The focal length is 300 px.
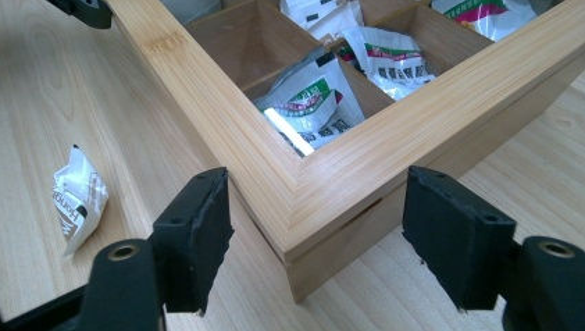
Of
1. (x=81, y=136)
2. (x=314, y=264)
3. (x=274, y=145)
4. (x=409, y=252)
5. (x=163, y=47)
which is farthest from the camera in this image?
(x=81, y=136)

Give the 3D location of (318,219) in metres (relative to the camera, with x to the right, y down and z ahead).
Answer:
(0.007, 0.014, 0.080)

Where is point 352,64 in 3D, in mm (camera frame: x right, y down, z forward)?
(32, -53, 160)

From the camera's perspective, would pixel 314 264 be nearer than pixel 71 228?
Yes

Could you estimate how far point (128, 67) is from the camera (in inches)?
11.02

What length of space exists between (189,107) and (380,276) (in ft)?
0.437

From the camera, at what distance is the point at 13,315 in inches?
6.57

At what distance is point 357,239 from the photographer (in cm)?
13.4

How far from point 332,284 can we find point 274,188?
0.106 m

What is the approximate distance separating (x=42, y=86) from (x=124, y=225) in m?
0.181

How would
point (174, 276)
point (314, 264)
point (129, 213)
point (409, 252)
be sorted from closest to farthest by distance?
point (174, 276)
point (314, 264)
point (409, 252)
point (129, 213)

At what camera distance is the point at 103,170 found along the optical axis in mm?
217

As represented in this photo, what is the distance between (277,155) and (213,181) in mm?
20

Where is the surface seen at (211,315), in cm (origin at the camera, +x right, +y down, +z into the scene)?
(-4.3, 8.0, 16.1)

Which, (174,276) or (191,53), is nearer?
(174,276)

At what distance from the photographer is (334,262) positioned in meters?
0.145

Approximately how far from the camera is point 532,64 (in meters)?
0.115

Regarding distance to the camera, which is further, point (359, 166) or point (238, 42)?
point (238, 42)

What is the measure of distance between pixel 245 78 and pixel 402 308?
182 mm

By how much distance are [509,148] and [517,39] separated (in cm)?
10.6

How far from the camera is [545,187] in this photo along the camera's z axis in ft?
0.625

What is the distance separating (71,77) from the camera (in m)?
0.277

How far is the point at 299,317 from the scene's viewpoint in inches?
6.22
